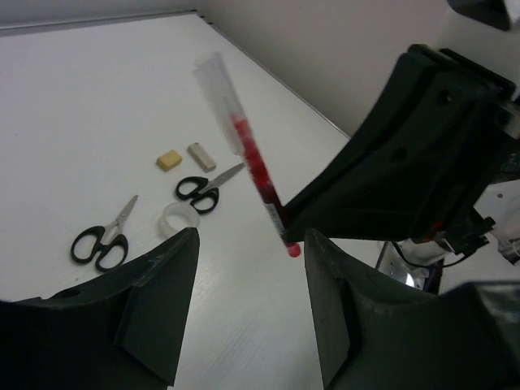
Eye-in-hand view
Lining my fingers up with the beige eraser at column 171, row 158 takes a sideways move of 13.1 centimetres to the left.
Centering the tool tip on the red pen at column 244, row 148 calls for a sideways translation of 0.2 centimetres to the left.
In the pointing direction, the distance still to close between the jaws and the beige eraser at column 171, row 158 is 26.6 centimetres.
